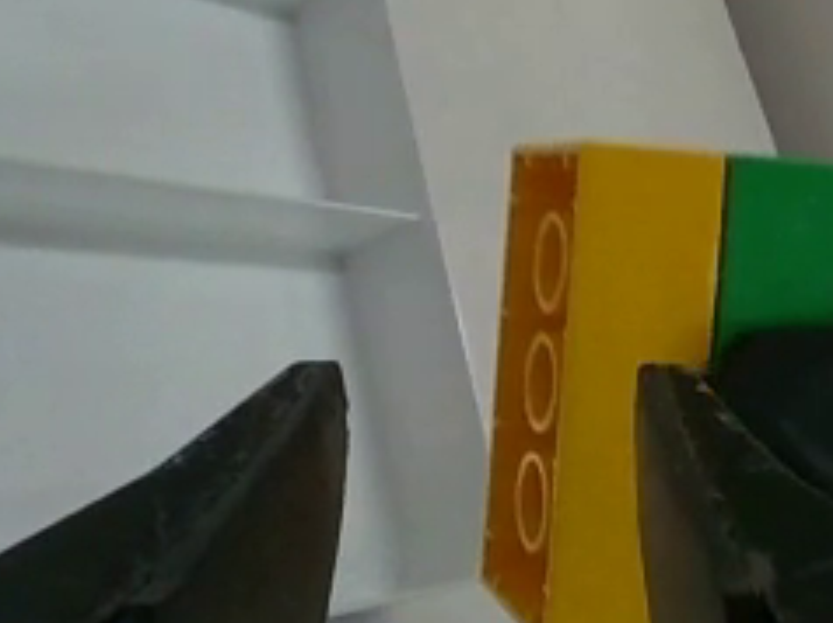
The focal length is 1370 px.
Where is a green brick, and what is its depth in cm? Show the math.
Location: (789, 211)
Opposite edges: (783, 325), (795, 161)
Span in the image = √((795 - 783)² + (325 - 161)²) = 164 px
True span ≈ 2.1 cm
Depth = focal length × true span / span in the image = 1370 × 2.1 / 164 = 17.5 cm
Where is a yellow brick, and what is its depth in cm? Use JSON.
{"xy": [610, 222], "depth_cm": 16.9}
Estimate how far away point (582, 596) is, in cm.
17.1
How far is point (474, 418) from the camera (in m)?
0.373
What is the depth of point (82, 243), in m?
0.325
